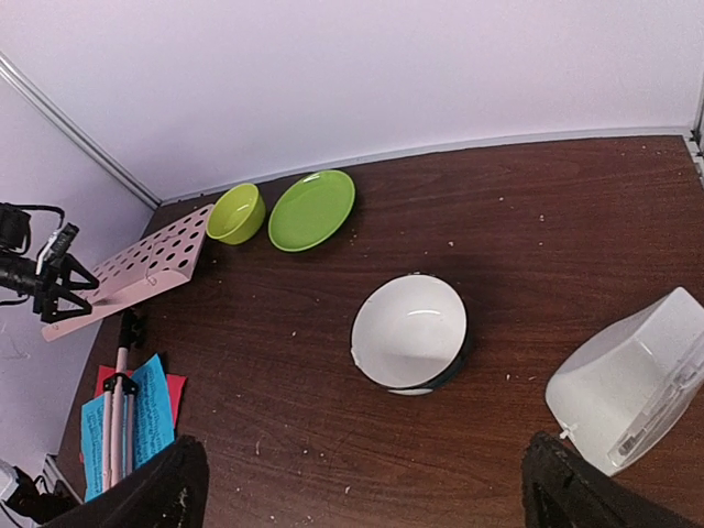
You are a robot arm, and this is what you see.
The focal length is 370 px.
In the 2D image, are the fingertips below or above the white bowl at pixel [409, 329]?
below
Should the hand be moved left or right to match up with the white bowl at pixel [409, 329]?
right
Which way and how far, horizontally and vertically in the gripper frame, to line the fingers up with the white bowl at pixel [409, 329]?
right by 5 centimeters, down by 13 centimeters
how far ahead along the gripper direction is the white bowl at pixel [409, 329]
26 centimeters
